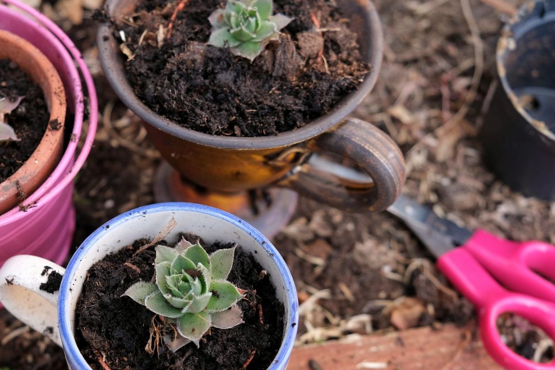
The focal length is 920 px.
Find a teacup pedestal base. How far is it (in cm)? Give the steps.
Position in the image: (236, 203)
Endpoints: (153, 181), (291, 215)
Size in the image = sqrt((291 - 153)^2 + (215 - 181)^2) = 142 px
Physical size ≈ 6.9 cm
Depth = focal length * physical size / size in the image = 920 * 6.9 / 142 = 44.7 cm
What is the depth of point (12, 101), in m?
0.383
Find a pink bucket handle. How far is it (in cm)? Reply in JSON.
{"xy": [45, 192], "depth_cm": 36.2}
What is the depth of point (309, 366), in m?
0.408
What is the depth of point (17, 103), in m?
0.378
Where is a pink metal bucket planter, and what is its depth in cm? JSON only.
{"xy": [7, 233], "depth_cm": 36.9}
